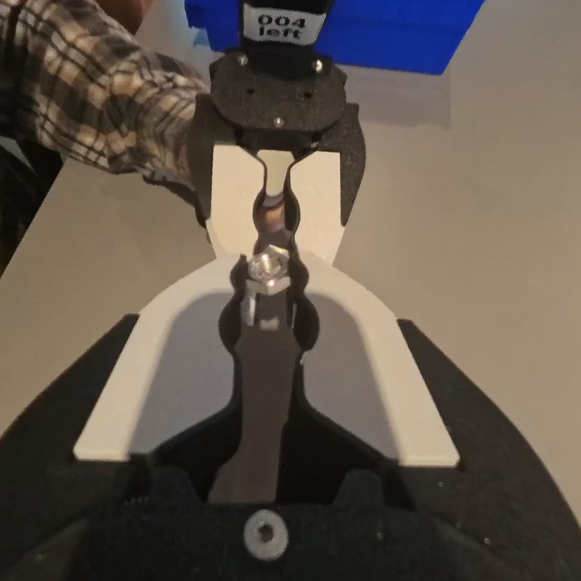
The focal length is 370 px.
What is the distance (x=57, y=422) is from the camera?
66mm

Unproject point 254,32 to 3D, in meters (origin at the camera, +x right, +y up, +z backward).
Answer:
(-0.019, 0.135, -0.186)

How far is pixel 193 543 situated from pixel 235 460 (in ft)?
0.692

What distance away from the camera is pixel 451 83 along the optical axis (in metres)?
0.406

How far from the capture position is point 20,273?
0.291 meters

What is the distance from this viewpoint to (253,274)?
0.138 metres

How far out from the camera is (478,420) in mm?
73

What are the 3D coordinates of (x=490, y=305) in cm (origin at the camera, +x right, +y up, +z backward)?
(15.6, -1.0, -29.9)

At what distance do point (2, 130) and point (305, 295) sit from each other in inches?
17.46

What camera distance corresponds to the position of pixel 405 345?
0.291ft

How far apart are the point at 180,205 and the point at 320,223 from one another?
18.9 cm

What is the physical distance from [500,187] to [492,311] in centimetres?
12.9

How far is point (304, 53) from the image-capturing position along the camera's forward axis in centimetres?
20.0

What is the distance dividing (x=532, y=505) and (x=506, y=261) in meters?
0.297

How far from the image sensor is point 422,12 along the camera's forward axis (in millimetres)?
347

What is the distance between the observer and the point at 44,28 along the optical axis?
295 millimetres

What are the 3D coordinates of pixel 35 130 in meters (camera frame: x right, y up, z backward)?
(-0.251, 0.158, -0.340)

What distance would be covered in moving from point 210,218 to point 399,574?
0.516 ft
